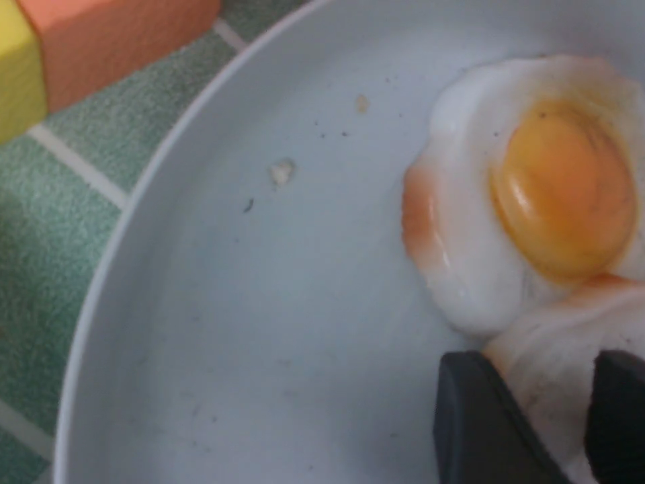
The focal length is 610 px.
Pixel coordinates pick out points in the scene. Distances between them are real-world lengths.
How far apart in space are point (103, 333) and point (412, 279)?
0.204 feet

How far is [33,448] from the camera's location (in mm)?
102

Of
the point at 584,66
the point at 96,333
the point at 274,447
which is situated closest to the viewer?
the point at 96,333

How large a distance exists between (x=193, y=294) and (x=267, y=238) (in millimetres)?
17

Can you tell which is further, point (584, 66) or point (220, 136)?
point (584, 66)

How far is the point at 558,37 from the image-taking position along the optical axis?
135mm

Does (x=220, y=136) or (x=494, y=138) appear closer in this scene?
(x=220, y=136)

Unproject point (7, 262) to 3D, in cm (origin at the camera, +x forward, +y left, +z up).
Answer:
(10.3, 5.4, -0.4)

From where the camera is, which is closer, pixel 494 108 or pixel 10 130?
pixel 10 130

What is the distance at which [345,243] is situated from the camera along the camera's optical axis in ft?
0.395

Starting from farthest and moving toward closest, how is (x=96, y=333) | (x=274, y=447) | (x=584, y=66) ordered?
(x=584, y=66) > (x=274, y=447) > (x=96, y=333)

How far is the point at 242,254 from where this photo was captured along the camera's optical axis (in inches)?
4.43

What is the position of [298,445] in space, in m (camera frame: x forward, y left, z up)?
(0.113, 0.004, -0.038)

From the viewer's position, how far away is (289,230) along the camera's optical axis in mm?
117

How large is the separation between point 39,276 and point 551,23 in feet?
0.376

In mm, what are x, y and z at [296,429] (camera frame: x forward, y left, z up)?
(113, 5, -35)

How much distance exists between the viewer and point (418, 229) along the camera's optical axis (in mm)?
124

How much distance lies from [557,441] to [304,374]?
0.049m

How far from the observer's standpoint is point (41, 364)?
103 mm

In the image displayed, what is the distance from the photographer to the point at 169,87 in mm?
118

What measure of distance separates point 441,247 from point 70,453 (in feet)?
0.250

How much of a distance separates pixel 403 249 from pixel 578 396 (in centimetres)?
4.3

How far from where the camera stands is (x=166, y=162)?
0.313 ft
